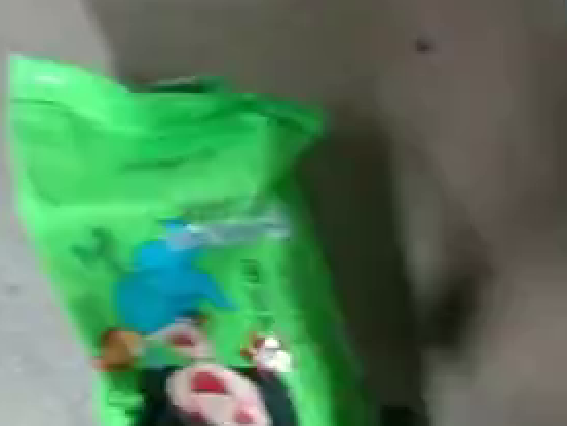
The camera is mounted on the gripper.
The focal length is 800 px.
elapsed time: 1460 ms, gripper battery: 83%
is the spot at pixel 416,155 closer than 10 in to the camera
=> Yes.
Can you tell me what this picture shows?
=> It is a blurry view of a shiny bright green package with colorful printed artwork, against a plain grayish-brown surface.
Along the viewing direction, how far away is the green snack near 210,344?
=> Approximately 5.4 in.
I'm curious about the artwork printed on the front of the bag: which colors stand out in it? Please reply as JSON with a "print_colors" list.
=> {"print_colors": ["blue", "black", "red", "pink", "orange"]}
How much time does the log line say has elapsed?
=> The elapsed time is 1460 ms.
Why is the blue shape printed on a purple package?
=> The package isn't purple; it is bright green.
Please report the distance between the lens and the spot at pixel 475,322.
=> Approximately 6.8 in.
